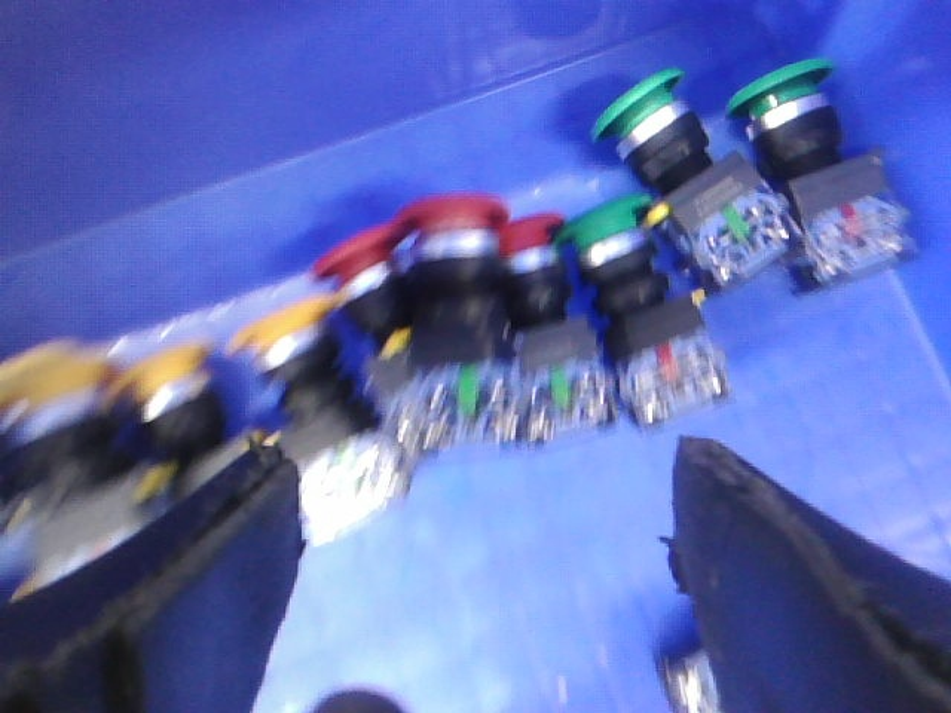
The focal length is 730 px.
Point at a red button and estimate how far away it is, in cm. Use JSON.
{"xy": [372, 245], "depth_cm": 24.7}
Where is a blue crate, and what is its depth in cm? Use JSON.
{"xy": [193, 144], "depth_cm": 24.7}
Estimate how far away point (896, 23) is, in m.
0.233
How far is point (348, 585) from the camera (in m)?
0.264
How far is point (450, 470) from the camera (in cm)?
27.1
